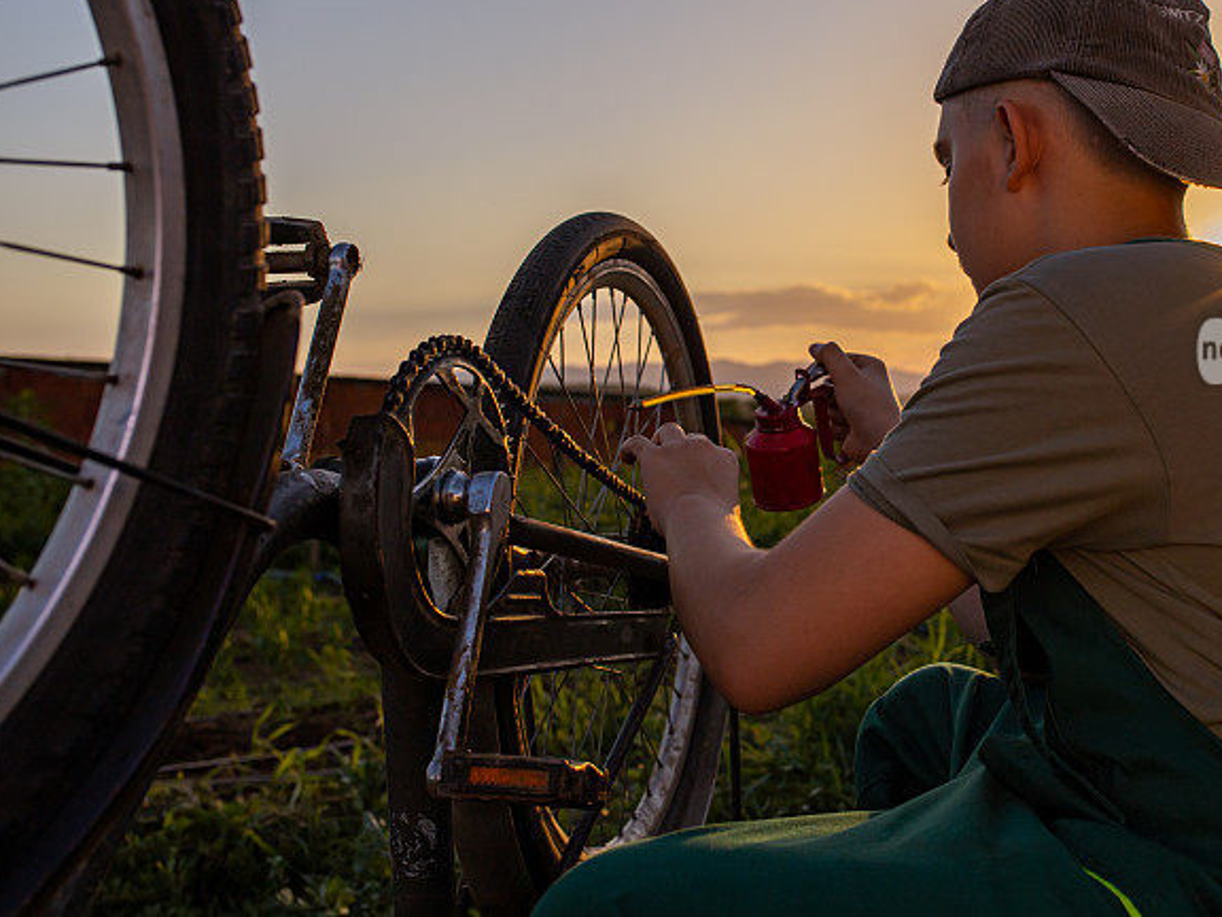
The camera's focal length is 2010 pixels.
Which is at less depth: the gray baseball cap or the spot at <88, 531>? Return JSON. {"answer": "spot at <88, 531>"}
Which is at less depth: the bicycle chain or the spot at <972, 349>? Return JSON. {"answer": "spot at <972, 349>"}
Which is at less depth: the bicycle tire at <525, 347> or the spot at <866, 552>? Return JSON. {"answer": "spot at <866, 552>"}
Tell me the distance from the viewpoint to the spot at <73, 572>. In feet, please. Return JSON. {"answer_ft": 4.0}
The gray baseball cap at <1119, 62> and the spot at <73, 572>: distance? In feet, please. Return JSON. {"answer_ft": 2.6}
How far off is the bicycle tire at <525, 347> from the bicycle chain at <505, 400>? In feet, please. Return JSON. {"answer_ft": 0.5}
